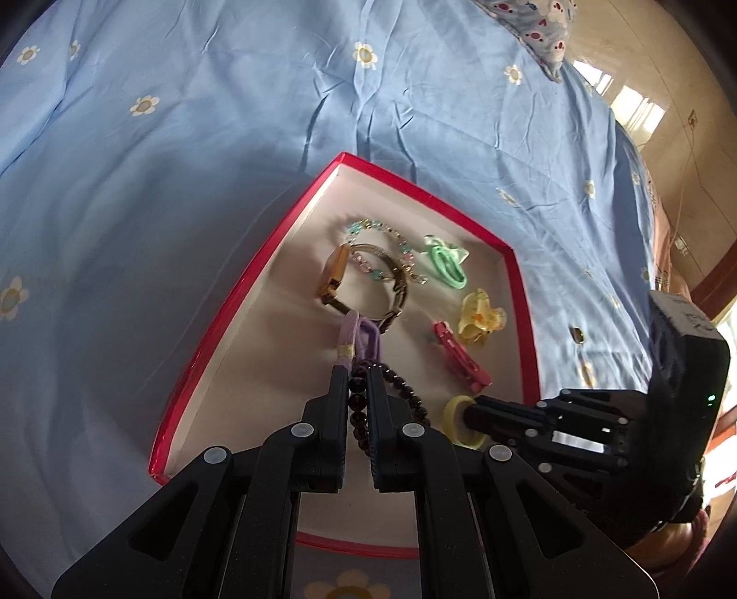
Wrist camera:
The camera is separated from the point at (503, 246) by 0.280 metres.
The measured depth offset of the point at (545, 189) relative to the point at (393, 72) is 0.121 metres.
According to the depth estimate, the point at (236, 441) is 0.115 metres from the camera.
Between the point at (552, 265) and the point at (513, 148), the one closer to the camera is the point at (552, 265).
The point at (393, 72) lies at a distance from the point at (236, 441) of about 0.490 metres.
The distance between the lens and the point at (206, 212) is 0.194 metres.
